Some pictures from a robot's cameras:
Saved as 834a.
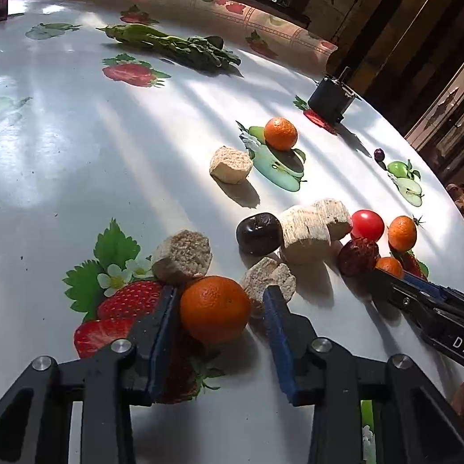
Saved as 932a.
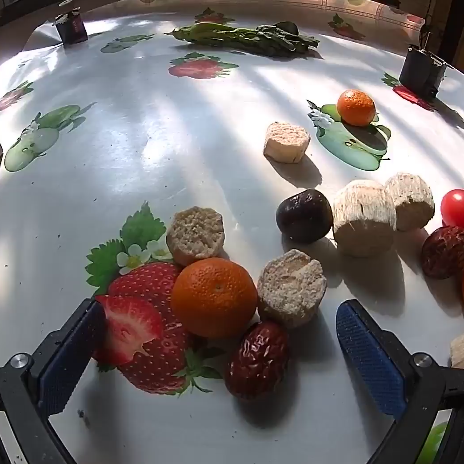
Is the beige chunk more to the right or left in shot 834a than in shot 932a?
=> left
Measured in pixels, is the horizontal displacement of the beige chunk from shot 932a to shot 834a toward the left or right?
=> left
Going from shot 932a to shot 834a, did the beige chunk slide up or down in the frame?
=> down
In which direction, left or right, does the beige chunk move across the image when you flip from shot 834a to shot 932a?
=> right
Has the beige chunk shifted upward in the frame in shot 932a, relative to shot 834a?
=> yes
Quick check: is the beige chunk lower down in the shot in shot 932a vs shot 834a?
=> no
